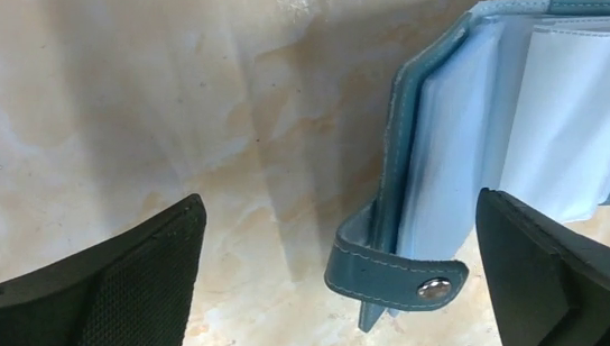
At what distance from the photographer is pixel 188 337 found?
0.18m

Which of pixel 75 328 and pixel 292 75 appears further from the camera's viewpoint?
pixel 292 75

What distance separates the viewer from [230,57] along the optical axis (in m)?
0.15

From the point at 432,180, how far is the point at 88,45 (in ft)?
0.36

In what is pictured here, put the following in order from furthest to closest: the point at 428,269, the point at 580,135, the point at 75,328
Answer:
the point at 580,135, the point at 428,269, the point at 75,328

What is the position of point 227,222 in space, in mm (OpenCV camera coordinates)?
(-27, 17, 173)

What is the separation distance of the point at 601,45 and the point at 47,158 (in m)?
0.18

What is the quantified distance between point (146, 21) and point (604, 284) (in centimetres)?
13.1

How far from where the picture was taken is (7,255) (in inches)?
5.88

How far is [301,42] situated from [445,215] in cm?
8.0

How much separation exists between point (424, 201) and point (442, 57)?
0.04m

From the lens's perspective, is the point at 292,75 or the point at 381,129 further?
the point at 381,129

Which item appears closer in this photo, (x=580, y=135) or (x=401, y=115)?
(x=401, y=115)

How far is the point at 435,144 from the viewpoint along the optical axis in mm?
148

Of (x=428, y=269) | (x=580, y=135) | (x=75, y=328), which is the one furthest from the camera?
(x=580, y=135)

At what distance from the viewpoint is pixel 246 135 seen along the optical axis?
0.17m

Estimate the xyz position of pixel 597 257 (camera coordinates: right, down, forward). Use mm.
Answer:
(58, 17, 92)

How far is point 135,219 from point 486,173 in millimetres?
132

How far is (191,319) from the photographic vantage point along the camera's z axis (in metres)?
0.18

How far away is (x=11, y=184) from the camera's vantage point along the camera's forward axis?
143 mm

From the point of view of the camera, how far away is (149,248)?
0.362 feet

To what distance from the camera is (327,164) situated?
18.1 cm

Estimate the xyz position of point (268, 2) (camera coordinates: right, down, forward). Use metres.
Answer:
(-0.011, -0.054, 0.152)
